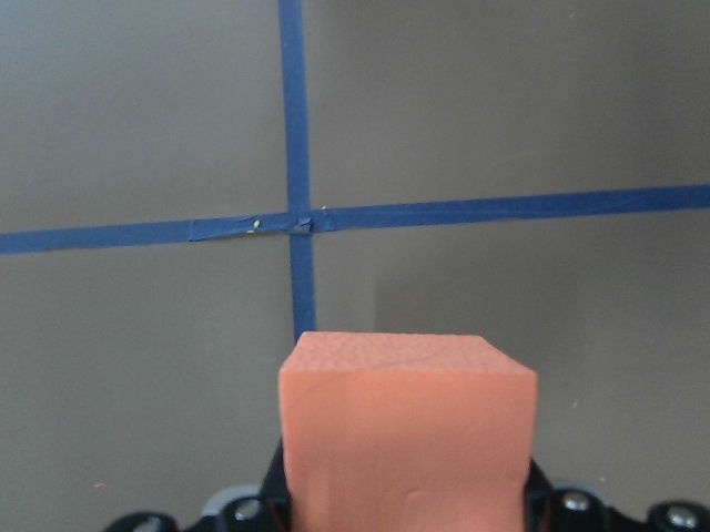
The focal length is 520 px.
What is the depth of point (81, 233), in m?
0.236
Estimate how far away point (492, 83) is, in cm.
21.7
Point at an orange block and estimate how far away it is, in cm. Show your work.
Position in the image: (407, 427)
Edge pixels: (283, 432), (531, 432)
Size in the image = 531 - 283 = 248 px
Real size ≈ 5.5 cm
Depth = focal length · real size / size in the image = 520 · 5.5 / 248 = 11.5 cm
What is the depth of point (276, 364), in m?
0.227
